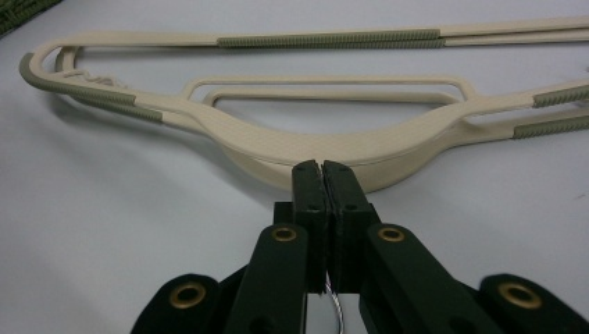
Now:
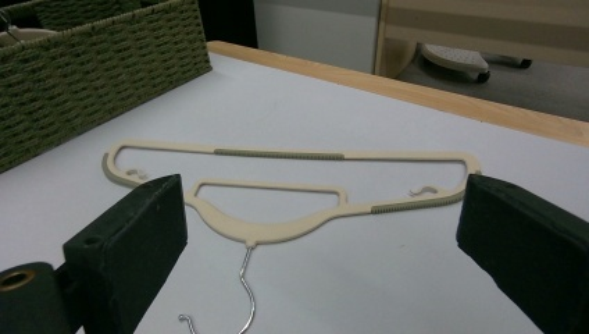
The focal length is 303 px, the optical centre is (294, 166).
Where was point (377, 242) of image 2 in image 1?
[535, 190]
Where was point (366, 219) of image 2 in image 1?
[504, 146]
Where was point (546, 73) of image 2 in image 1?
out of view
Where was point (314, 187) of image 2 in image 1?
[405, 95]
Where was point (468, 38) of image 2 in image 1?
out of view
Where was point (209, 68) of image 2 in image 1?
out of view
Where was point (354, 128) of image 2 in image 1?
out of view
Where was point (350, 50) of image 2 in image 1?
out of view
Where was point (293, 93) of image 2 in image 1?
out of view
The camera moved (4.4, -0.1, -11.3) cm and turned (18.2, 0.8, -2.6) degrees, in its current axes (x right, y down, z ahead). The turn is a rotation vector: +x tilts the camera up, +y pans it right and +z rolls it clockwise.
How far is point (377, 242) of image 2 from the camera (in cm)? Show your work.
In image 1: (535, 190)
Lens distortion: small
With the camera's turn undone = (535, 190) rotated by (-18.2, -0.8, 2.6) degrees = (545, 304)
Parallax in x = 545 - 377 = 168 px
Pixels from centre = 545 - 294 = 251 px
Depth = (focal length * move right - pixels from centre * move ahead) / parallax = (303 * 4.4 - 251 * (-11.3)) / 168 = (1333.2 - (-2836.3)) / 168 = 4169.5 / 168 = 24.8 cm
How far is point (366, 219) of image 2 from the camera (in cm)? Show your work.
In image 1: (504, 146)
Lens distortion: small
With the camera's turn undone = (504, 146) rotated by (-18.2, -0.8, 2.6) degrees = (504, 254)
Parallax in x = 504 - 366 = 138 px
Pixels from centre = 504 - 294 = 210 px
Depth = (focal length * move right - pixels from centre * move ahead) / parallax = (303 * 4.4 - 210 * (-11.3)) / 138 = (1333.2 - (-2373)) / 138 = 3706.2 / 138 = 26.9 cm
